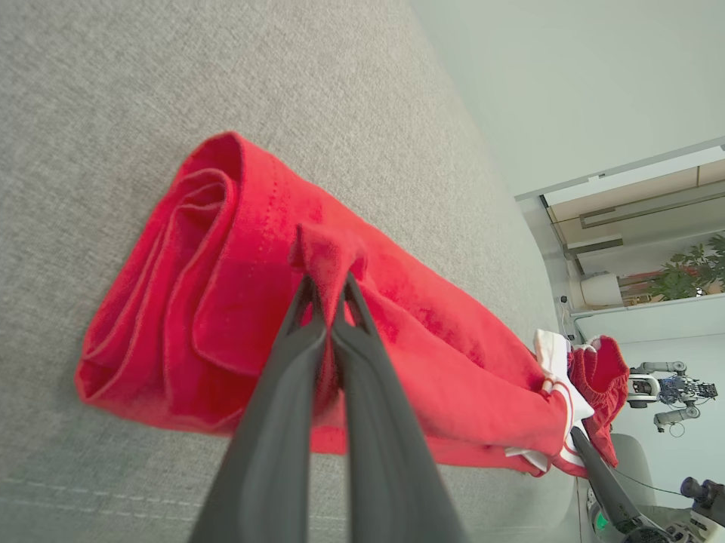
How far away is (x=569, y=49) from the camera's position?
0.675 meters

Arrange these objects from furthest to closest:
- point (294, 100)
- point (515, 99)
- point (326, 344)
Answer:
point (515, 99)
point (294, 100)
point (326, 344)

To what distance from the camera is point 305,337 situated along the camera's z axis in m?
0.078

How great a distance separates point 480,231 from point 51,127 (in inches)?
12.20

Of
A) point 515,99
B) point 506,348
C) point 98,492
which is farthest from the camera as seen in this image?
point 515,99

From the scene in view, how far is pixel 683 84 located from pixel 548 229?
10.053 feet

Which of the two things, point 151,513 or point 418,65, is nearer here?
point 151,513

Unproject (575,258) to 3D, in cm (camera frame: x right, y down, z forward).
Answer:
(213.6, -13.5, 396.8)

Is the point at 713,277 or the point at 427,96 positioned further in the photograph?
the point at 713,277

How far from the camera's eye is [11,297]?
82 mm

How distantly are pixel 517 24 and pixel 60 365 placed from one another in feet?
2.633

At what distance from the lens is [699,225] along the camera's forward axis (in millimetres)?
3371

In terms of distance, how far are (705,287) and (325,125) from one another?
4781 mm

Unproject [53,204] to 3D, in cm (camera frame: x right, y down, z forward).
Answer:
(-8.3, -1.8, 8.7)

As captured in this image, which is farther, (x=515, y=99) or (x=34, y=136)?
(x=515, y=99)

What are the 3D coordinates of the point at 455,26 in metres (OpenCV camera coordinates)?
(0.165, -0.436, 0.658)

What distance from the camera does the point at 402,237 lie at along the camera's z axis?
0.722ft

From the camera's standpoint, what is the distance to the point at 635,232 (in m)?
3.561

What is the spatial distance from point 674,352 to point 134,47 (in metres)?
3.824

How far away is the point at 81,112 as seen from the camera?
92mm

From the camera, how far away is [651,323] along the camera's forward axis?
3.004 meters

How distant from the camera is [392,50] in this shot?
25.5 centimetres

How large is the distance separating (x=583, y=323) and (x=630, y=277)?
1.330 meters
